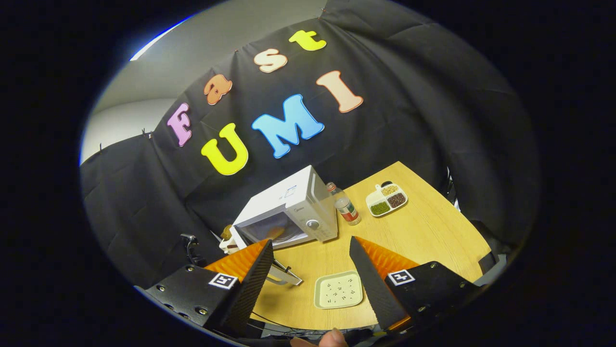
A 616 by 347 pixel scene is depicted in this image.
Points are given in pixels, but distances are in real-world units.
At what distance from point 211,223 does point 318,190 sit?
3.429 ft

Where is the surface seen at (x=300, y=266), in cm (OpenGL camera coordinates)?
(-3.5, -39.3, -50.1)

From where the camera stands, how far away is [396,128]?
73.4cm

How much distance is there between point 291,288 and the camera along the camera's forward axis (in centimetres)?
40.8

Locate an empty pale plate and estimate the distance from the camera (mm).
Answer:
[339,288], 330 mm

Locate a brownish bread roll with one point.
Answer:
(275, 232)

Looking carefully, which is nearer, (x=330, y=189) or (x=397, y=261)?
(x=397, y=261)

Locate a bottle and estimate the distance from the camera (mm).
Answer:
(345, 205), 515 mm

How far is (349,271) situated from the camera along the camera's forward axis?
14.48 inches

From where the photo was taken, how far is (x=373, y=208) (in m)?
0.550

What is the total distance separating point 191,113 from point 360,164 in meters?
1.257

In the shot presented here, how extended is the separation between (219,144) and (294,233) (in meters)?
0.764

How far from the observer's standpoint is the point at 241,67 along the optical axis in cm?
70.0

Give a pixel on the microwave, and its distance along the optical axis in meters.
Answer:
(294, 202), 0.467 meters

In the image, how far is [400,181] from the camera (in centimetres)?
60.4

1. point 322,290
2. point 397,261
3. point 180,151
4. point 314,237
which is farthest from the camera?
point 180,151

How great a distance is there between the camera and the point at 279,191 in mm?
622

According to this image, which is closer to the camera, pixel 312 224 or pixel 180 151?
pixel 312 224

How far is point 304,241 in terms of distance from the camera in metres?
0.610

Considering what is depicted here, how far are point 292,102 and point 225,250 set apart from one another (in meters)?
0.996

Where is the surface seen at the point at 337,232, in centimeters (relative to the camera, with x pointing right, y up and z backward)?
(11.5, -25.5, -57.7)
